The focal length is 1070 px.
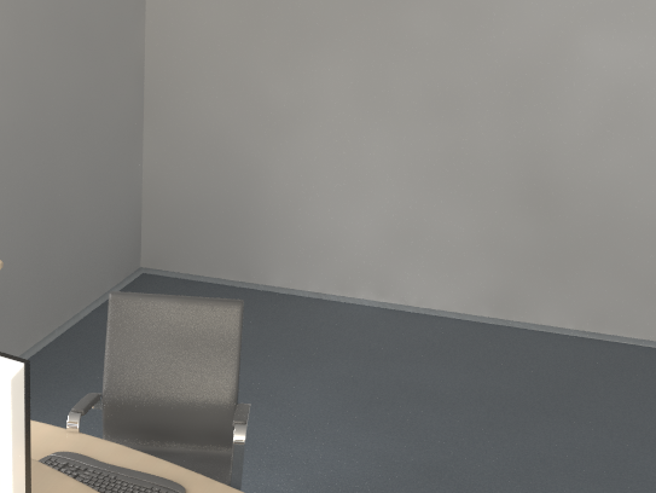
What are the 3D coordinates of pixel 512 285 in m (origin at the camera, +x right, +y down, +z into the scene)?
(1.13, 0.24, 6.75)

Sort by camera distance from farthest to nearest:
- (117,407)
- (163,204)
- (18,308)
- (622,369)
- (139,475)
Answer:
(163,204) → (622,369) → (18,308) → (117,407) → (139,475)

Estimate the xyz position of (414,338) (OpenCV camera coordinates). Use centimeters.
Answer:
(51, 55, 647)

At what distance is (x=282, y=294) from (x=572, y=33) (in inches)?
95.4

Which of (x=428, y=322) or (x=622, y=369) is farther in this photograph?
(x=428, y=322)

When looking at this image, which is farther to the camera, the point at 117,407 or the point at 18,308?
the point at 18,308

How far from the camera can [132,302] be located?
3.78 metres

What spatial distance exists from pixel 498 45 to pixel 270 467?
2.95m

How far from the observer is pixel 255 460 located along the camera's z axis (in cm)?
487

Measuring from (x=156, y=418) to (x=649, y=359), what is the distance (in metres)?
3.61

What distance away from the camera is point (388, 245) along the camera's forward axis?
686 cm

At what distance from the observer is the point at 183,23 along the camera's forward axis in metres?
6.77

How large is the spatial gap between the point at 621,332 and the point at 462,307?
0.95 metres

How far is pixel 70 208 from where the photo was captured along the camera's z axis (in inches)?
240

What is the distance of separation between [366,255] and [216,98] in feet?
4.58

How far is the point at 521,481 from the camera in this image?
4895 millimetres

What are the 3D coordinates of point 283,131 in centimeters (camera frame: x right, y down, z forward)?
(-29, -74, 681)

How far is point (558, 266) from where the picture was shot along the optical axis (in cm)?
665

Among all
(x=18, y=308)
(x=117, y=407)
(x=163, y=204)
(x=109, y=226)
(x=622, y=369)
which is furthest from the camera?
(x=163, y=204)

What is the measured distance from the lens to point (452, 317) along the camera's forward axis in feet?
22.5

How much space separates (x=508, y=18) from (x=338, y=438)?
2717 mm

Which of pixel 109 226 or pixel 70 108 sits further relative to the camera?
pixel 109 226

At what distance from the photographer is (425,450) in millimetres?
5107
